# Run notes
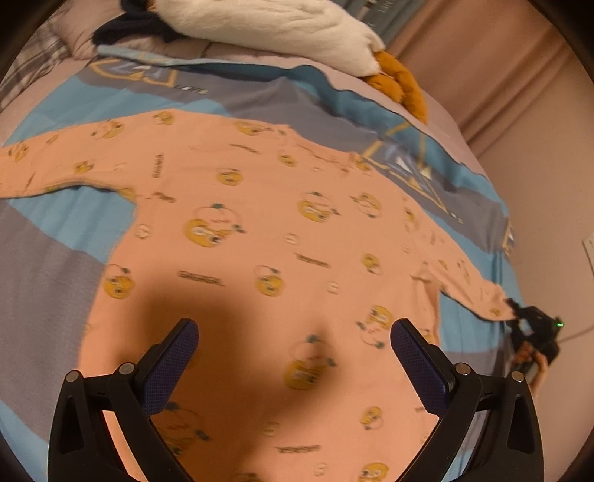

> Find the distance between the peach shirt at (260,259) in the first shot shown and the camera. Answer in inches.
7.4 inches
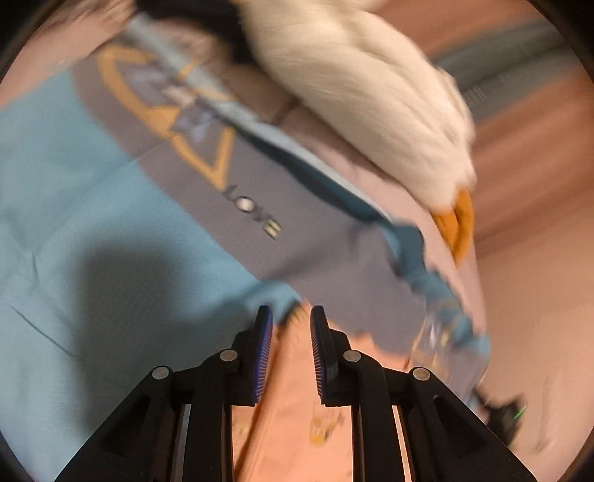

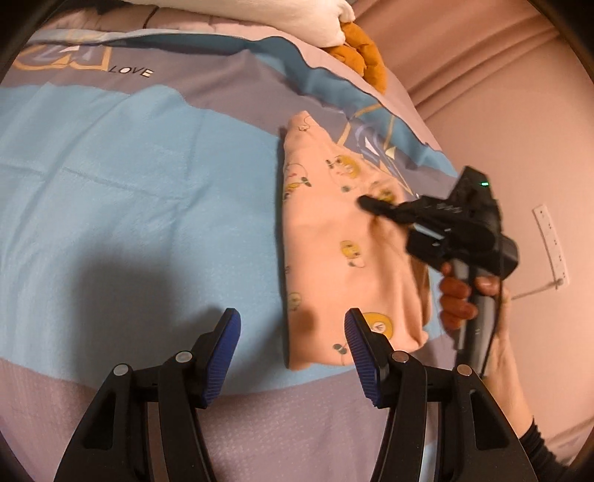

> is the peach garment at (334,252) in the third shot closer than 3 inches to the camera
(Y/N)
N
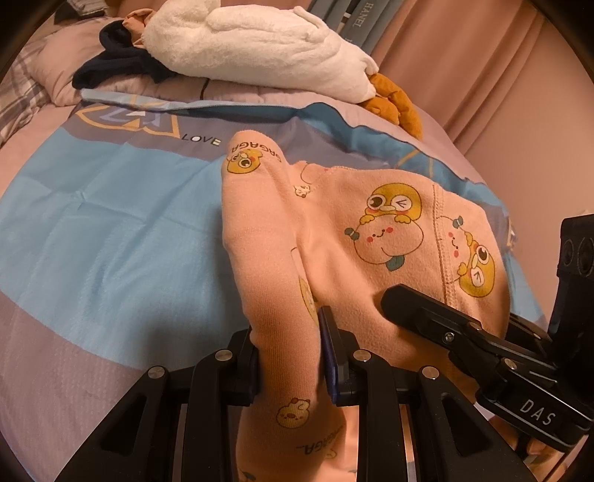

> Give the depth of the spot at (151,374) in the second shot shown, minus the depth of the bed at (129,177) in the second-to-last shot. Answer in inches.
-2.4 inches
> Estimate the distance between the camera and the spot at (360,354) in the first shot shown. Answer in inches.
7.4 inches
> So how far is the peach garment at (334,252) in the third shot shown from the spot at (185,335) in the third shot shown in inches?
4.9 inches
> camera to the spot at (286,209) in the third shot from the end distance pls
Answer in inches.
9.1 inches
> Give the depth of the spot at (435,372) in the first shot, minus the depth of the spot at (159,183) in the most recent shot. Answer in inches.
-5.8 inches
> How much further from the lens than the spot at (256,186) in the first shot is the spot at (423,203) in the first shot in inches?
6.1 inches
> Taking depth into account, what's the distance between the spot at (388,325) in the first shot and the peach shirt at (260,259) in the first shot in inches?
5.7 inches
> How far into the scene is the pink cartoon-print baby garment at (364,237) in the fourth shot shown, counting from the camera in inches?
4.9 inches
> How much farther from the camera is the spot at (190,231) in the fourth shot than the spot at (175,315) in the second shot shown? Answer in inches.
2.5 inches
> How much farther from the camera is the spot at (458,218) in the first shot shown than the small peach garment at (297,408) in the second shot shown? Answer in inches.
11.4 inches
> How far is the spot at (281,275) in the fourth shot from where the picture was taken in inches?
3.6 inches
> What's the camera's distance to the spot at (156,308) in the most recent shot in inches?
5.7 inches
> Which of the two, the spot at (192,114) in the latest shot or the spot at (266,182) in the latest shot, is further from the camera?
The spot at (192,114) in the latest shot
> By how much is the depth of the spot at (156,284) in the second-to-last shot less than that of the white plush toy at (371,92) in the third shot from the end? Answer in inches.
2.2 inches
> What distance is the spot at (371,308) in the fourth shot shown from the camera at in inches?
4.4 inches
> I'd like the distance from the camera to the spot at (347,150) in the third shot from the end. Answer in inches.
10.6 inches
